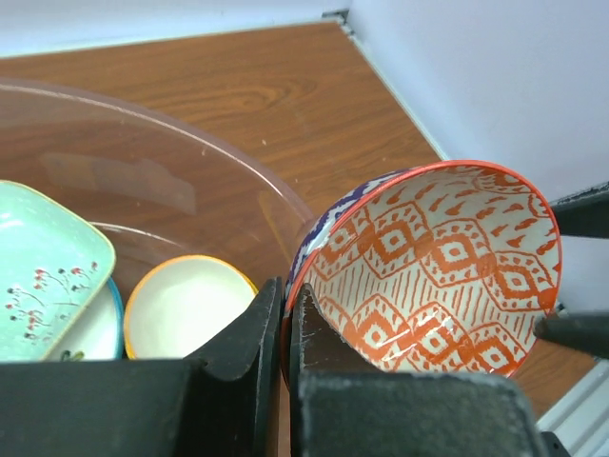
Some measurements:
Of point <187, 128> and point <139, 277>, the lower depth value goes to point <187, 128>.
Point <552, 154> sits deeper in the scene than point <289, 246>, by 195 mm.
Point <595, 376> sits 484 mm from the camera.
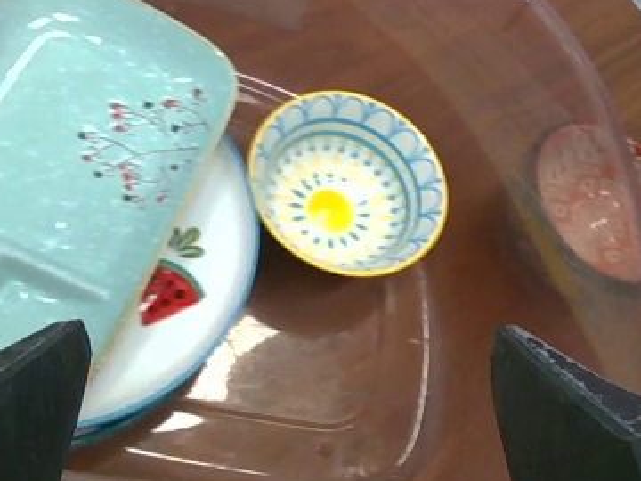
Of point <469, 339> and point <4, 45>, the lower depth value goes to point <4, 45>.
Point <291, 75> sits 482 mm from the camera.
